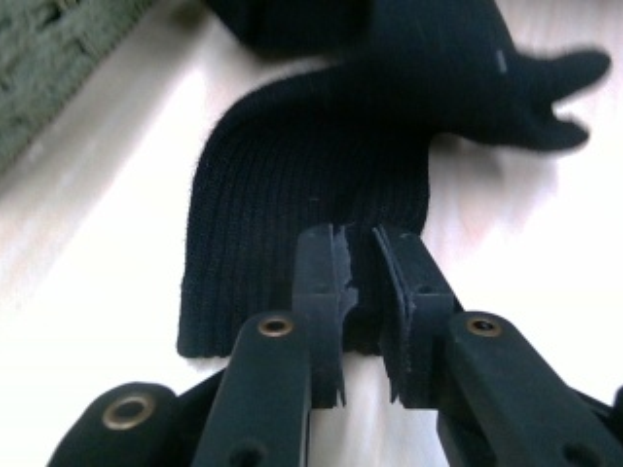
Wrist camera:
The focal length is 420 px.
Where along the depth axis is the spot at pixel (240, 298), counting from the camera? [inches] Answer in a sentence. The z-distance from the camera to the spot at pixel (240, 298) is 3.6 in.
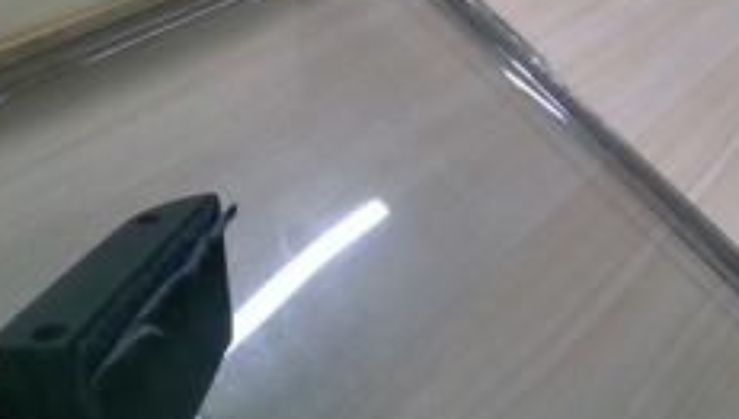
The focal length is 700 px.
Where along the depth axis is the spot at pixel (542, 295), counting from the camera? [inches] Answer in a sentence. The z-distance from the camera to the spot at pixel (542, 295) is 6.7 in.
